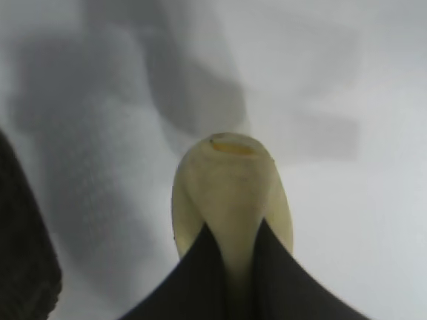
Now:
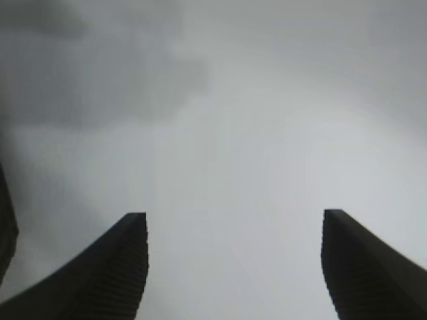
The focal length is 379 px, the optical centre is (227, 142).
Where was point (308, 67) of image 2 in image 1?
out of view
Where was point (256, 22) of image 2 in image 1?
out of view
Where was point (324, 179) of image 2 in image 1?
out of view
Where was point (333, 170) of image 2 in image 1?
out of view
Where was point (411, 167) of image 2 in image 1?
out of view
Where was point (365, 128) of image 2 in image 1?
out of view
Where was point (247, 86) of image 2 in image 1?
[352, 8]
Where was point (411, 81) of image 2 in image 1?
out of view
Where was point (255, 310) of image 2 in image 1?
out of view
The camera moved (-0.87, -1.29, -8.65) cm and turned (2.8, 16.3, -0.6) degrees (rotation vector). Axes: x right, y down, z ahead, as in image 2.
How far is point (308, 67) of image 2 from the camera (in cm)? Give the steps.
In image 1: out of view, so can't triangulate
Estimated depth ≈ 28.2 cm
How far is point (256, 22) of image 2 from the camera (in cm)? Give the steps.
In image 1: out of view, so can't triangulate
Estimated depth ≈ 27.3 cm
